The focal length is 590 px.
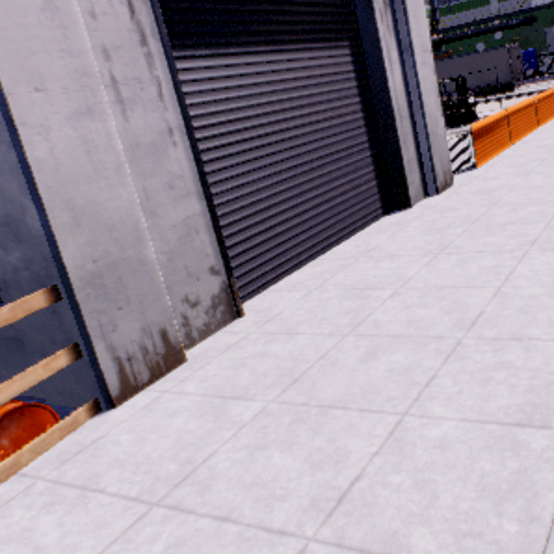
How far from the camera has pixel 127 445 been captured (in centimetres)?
514

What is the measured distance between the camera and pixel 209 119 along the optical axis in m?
7.52

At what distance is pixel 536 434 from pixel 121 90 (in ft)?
16.3

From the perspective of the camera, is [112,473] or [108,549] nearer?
[108,549]

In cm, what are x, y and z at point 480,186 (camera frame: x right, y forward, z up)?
(414, 1142, 184)

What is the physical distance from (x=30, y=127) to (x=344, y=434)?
3545mm

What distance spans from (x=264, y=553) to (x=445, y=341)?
8.50ft

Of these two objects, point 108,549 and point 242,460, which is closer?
point 108,549

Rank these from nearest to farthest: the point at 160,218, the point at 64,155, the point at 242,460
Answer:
the point at 242,460 < the point at 64,155 < the point at 160,218

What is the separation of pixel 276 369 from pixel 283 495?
192 cm

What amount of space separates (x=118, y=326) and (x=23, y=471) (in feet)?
4.46

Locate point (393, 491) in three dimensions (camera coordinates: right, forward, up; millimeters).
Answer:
(717, 3577, -1281)

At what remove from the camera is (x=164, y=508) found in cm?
415

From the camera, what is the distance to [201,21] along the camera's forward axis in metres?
7.44

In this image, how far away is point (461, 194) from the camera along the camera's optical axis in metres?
11.2

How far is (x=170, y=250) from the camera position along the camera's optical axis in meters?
6.65

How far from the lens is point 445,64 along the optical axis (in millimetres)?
44800

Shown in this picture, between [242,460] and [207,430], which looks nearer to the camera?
[242,460]

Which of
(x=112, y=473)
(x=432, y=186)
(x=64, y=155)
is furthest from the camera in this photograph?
(x=432, y=186)

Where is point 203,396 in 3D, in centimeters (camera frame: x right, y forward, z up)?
(-60, 559, -105)

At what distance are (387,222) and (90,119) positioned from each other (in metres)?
5.96

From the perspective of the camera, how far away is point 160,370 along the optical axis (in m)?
6.27

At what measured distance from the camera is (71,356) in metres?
5.68
